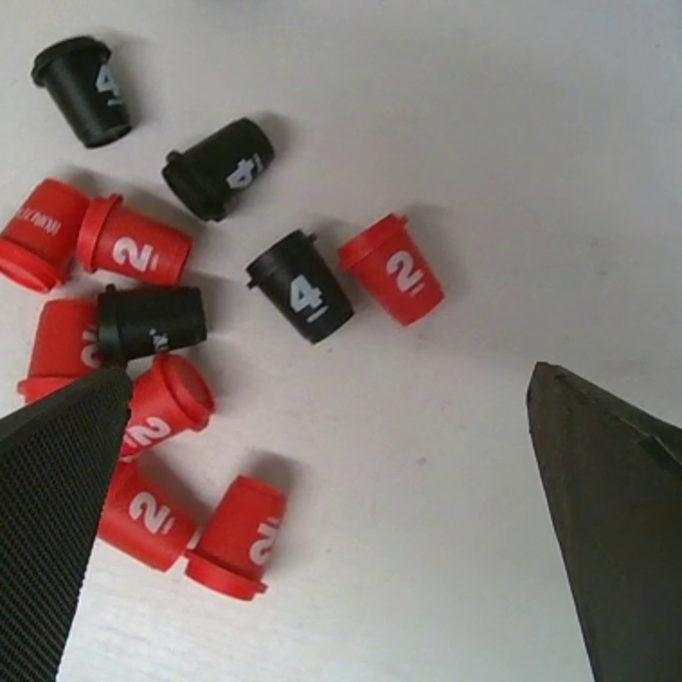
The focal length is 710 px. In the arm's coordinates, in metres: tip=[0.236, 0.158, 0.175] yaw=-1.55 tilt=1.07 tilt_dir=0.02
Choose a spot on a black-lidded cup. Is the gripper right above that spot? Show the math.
Black-lidded cup: at (290, 272)
Going straight down, the gripper lands at: (322, 416)
Gap right in the image: about -0.012 m
Gap up in the image: about 0.056 m
Image right, in the arm's axes = (cos(yaw), sin(yaw)) = (cos(-1.55), sin(-1.55)) = (0.021, -1.000)
Image up, in the arm's axes = (-sin(yaw), cos(yaw)) = (1.000, 0.021)
Move = gap right * image right + gap up * image up = -0.012 * (0.021, -1.000) + 0.056 * (1.000, 0.021) = (0.056, 0.013) m
Target = tip + move = (0.236, 0.158) + (0.056, 0.013) = (0.292, 0.171) m
Distance to move = sqrt(0.056^2 + 0.013^2) = 0.057 m
Lined up (within 0.02 m)? 0.057 >= 0.02, so no
